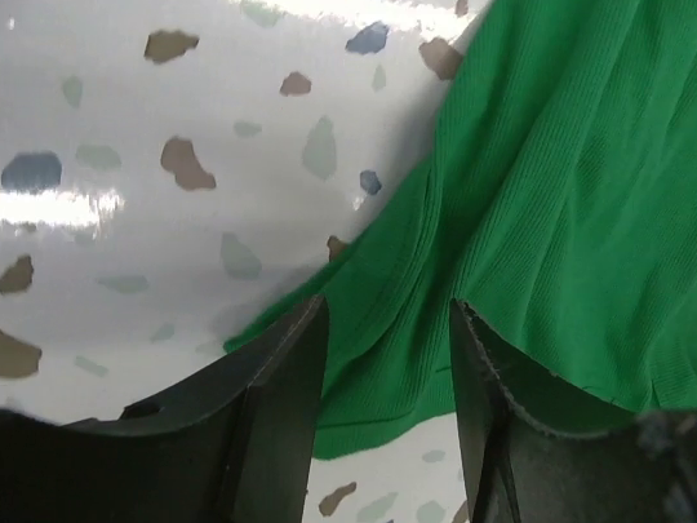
Straight-line range from the fingertips to the green hem located at (x=365, y=434): 67mm.
